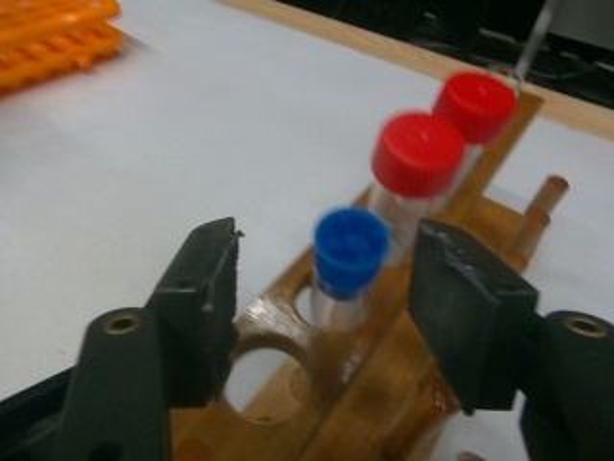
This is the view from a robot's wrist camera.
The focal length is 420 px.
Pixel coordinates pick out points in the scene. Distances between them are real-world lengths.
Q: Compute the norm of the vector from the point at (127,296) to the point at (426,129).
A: 0.178m.
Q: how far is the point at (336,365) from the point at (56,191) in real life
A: 0.241m.
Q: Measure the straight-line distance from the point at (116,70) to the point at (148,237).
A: 0.220m.
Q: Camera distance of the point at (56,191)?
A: 0.265m.
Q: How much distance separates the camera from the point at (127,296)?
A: 0.215m.
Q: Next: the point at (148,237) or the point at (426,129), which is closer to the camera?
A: The point at (426,129).
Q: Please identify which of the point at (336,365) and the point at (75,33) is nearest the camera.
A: The point at (336,365).
